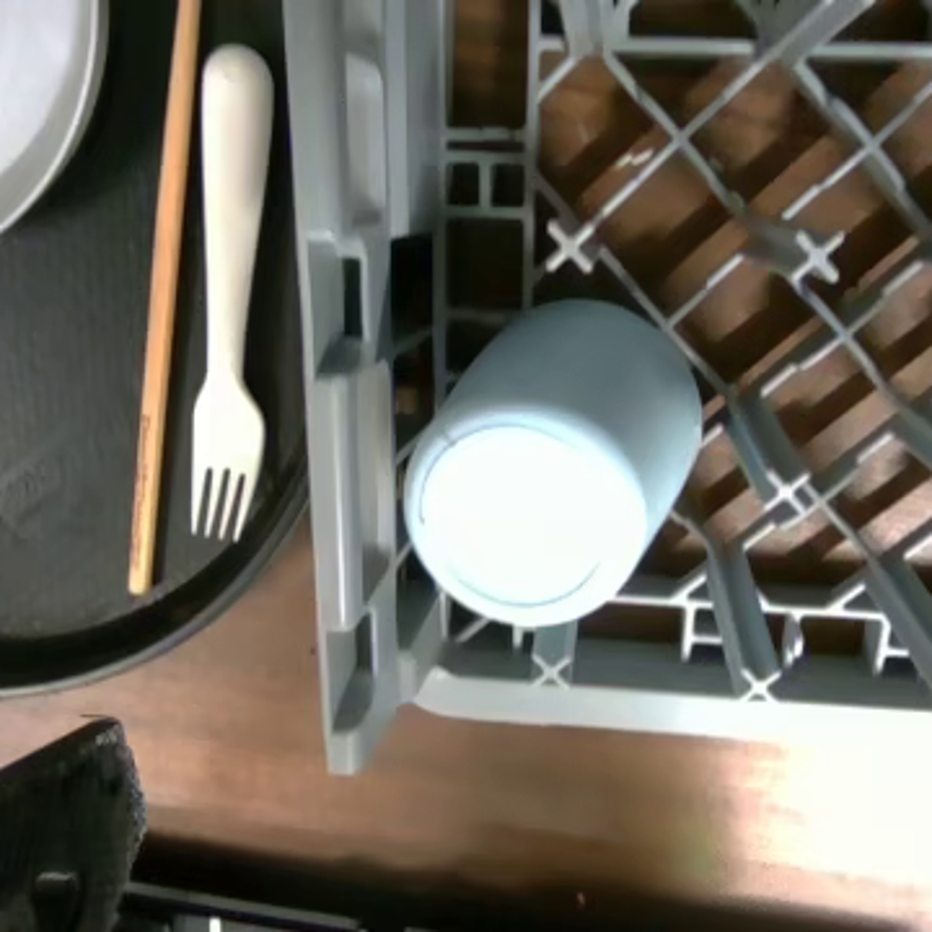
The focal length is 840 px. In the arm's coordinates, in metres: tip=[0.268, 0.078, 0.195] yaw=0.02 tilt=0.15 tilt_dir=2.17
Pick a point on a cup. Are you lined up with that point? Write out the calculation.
Cup: pixel (555, 454)
Going straight down, the gripper lands at: (571, 497)
Error right in the picture ≈ -0.004 m
Error up in the picture ≈ 0.009 m
Picture right, in the arm's axes = (cos(yaw), sin(yaw)) = (cos(0.02), sin(0.02)) = (1.000, 0.020)
Picture up, in the arm's axes = (-sin(yaw), cos(yaw)) = (-0.020, 1.000)
Move = error right × picture right + error up × picture up = -0.004 × (1.000, 0.020) + 0.009 × (-0.020, 1.000) = (-0.004, 0.009) m
New position = tip + move = (0.268, 0.078) + (-0.004, 0.009) = (0.264, 0.087) m
Distance to move = √((-0.004)² + 0.009²) = 0.010 m
Lined up (within 0.02 m)? 0.010 < 0.02, so yes
